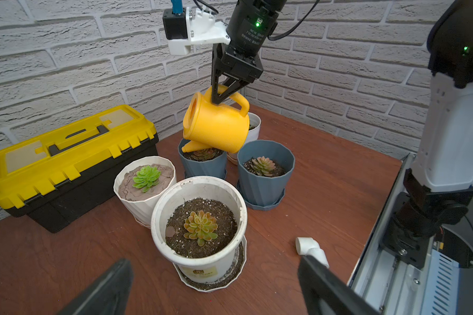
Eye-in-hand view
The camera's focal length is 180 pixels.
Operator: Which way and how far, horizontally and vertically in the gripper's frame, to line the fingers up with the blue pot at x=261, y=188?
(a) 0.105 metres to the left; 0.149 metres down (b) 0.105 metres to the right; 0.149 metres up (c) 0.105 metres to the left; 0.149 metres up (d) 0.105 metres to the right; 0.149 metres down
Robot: d
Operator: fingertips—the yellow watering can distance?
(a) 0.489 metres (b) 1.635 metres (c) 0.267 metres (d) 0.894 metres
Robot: c
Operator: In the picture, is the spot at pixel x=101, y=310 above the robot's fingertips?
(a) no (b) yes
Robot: a
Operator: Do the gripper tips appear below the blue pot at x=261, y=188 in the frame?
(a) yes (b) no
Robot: a
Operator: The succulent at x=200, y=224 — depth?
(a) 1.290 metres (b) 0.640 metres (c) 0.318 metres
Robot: c
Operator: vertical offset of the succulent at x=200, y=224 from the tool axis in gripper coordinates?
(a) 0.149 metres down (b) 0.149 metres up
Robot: a
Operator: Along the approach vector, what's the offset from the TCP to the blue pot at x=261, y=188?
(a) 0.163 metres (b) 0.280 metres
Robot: b
